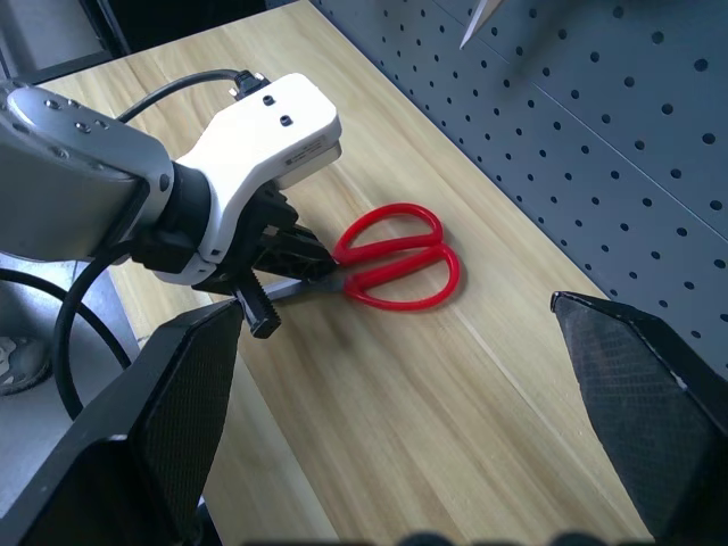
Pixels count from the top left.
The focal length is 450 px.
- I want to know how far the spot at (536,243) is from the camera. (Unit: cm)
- 33.6cm
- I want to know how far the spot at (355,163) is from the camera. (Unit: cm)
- 37.4cm
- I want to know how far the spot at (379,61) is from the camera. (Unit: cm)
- 43.3cm
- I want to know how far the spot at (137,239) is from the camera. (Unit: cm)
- 18.8cm
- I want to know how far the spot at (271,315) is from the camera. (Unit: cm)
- 23.3cm
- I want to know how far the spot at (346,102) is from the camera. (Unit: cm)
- 41.2cm
